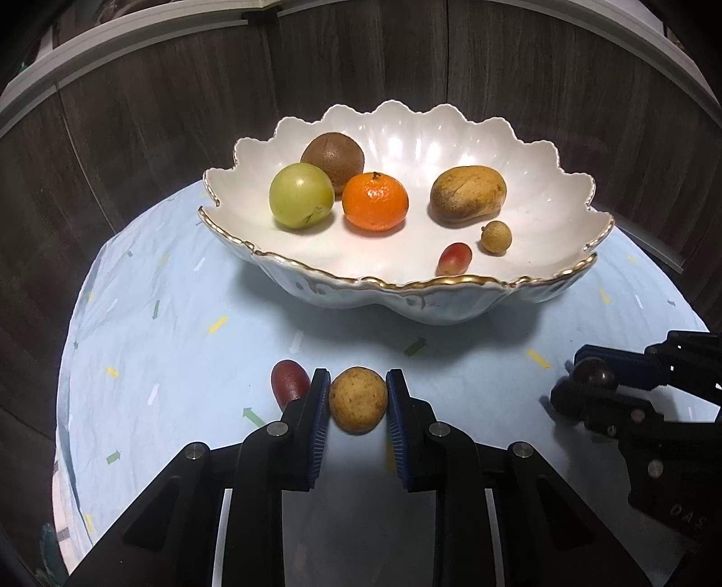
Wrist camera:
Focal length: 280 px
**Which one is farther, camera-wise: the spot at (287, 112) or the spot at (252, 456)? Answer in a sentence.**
The spot at (287, 112) is more distant.

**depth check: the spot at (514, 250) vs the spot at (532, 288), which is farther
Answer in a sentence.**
It would be the spot at (514, 250).

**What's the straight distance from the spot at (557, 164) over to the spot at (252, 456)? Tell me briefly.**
Just about 10.9in.

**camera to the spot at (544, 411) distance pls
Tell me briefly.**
Estimated at 4.3in.

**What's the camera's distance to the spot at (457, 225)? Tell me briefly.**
Approximately 7.6in.

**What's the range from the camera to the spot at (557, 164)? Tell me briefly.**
Around 6.6in.

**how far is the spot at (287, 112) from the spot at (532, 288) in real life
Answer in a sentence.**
I get 25.1in.

